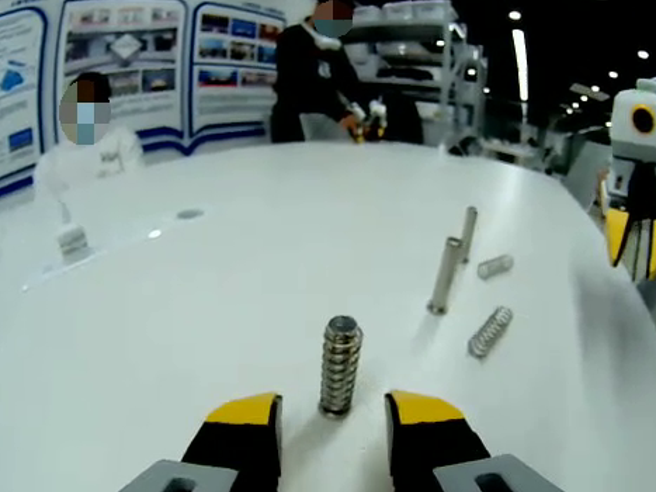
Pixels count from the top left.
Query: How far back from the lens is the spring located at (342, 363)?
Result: about 11.4 cm
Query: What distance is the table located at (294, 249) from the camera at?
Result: about 30.0 cm
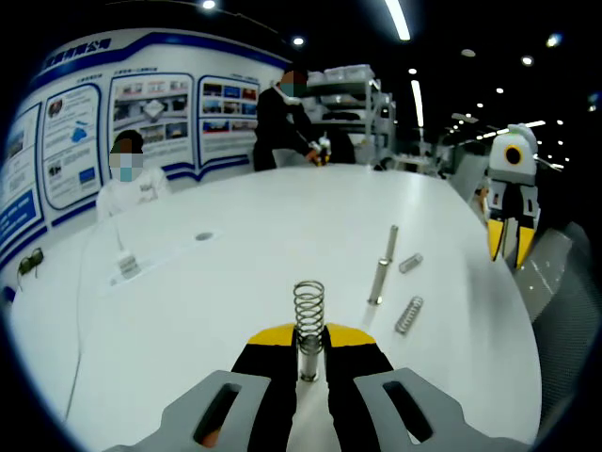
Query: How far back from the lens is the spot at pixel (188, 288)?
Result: about 22.8 cm
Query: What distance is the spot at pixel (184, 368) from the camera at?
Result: about 12.5 cm
